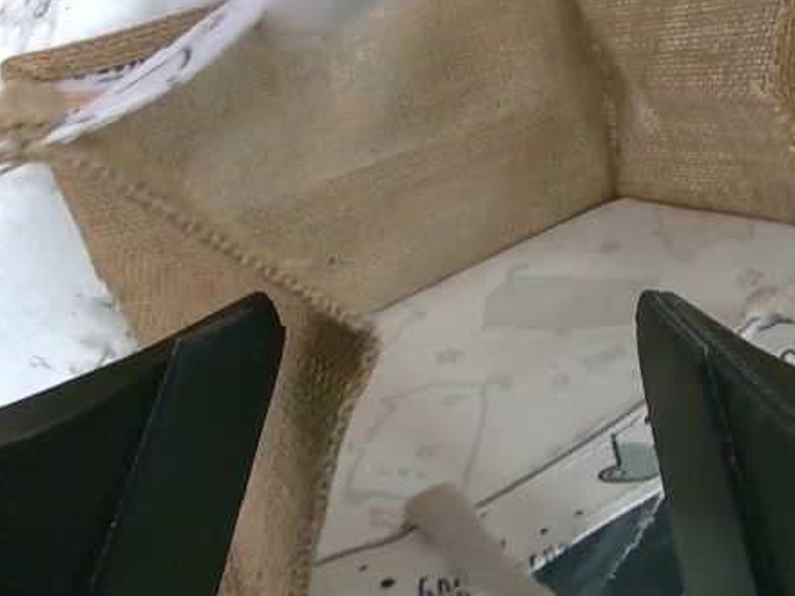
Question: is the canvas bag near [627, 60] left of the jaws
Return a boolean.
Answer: False

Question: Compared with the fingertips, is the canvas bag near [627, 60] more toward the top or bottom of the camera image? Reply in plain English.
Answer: The canvas bag near [627, 60] is nearer the top of the camera image than the fingertips.

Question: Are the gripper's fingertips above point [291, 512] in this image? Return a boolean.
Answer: True.

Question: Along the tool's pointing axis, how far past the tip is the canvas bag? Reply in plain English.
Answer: 5.7 in or so.

